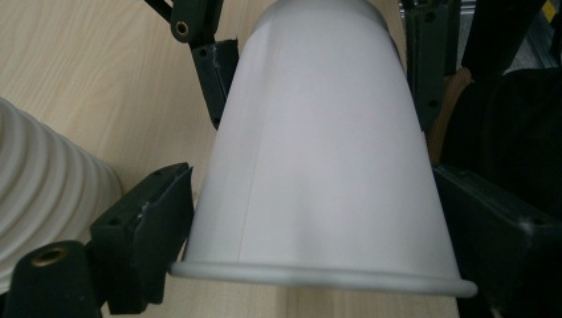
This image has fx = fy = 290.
depth to the surface at [202, 102] (cm)	21.9
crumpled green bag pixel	no crumpled green bag in view
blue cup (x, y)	no blue cup in this image
cup (x, y)	[318, 164]
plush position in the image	not in view
